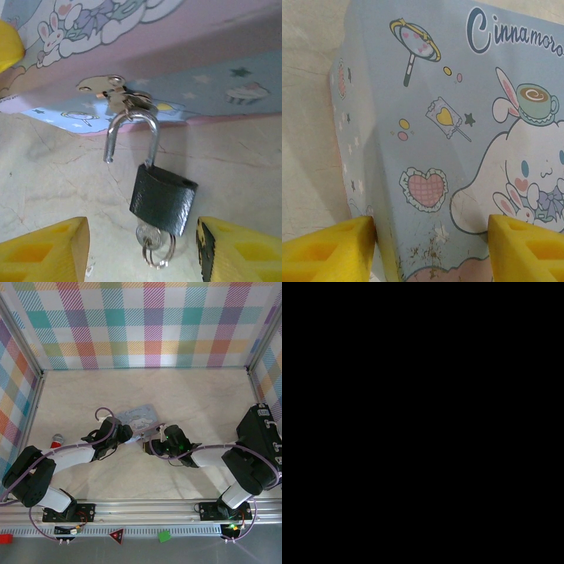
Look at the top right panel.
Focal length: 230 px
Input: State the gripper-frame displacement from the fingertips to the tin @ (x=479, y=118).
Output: Looks like 2.2 cm to the right, 3.7 cm up and 2.7 cm forward.
